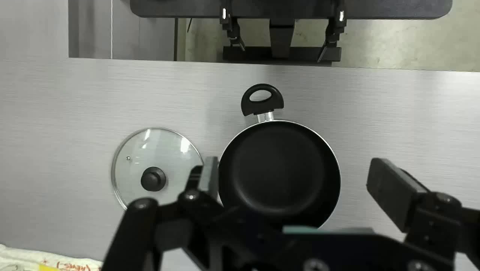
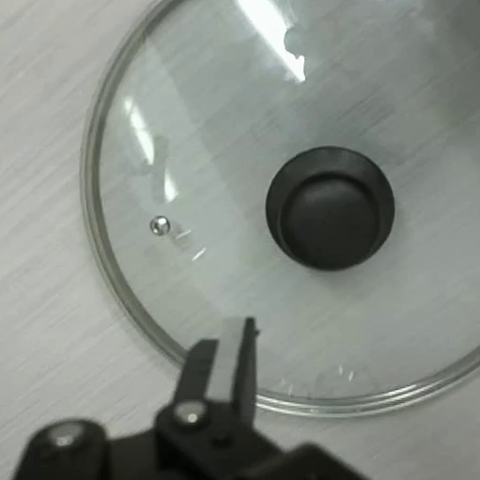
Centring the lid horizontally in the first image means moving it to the right.
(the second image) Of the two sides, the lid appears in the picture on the right.
